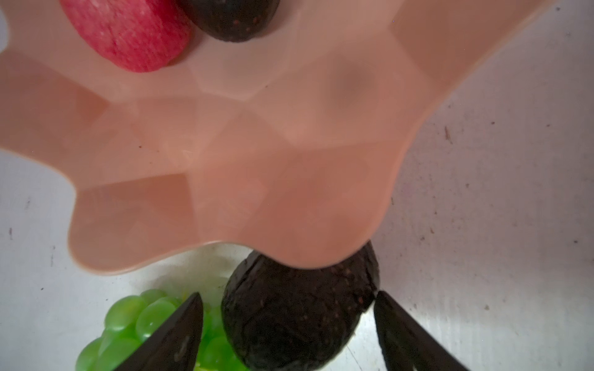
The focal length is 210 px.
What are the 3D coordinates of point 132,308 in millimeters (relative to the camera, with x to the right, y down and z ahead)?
(-78, 59, 106)

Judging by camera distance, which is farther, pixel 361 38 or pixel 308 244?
pixel 361 38

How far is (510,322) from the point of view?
0.107 m

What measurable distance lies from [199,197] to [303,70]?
3.40 inches

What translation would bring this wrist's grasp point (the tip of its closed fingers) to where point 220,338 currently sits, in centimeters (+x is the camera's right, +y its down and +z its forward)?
(-3.5, 3.0, 2.2)

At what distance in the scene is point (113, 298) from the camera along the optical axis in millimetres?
167

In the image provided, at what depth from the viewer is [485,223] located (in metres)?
0.109

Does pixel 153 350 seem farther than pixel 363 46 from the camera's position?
No

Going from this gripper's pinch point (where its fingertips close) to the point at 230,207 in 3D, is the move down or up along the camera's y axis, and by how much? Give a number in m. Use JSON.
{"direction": "up", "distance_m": 0.041}

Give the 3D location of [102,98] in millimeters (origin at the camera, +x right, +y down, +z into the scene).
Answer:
(-113, -50, 129)

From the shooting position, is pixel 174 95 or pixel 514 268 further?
pixel 174 95

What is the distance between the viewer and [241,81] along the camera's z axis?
13.3cm

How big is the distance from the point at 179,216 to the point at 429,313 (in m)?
0.142

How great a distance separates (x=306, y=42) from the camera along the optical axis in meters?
0.120

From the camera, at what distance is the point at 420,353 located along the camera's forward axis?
63mm

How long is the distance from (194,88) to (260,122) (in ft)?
0.182

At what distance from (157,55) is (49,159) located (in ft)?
0.242

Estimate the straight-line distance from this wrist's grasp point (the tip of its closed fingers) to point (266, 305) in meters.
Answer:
0.014

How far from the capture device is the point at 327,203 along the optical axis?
0.237ft

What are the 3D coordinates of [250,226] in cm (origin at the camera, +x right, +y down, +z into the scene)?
(-1.4, 1.6, 8.5)

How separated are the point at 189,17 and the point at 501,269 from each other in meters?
0.200

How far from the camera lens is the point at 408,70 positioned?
0.250 feet

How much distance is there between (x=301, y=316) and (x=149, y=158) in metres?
0.111

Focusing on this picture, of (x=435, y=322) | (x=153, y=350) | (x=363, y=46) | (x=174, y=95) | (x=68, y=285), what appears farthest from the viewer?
(x=68, y=285)

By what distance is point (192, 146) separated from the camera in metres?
0.125

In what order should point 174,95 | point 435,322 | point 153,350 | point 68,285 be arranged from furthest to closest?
1. point 68,285
2. point 174,95
3. point 435,322
4. point 153,350

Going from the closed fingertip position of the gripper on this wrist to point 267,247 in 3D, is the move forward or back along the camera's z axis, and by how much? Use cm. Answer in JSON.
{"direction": "back", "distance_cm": 2.1}
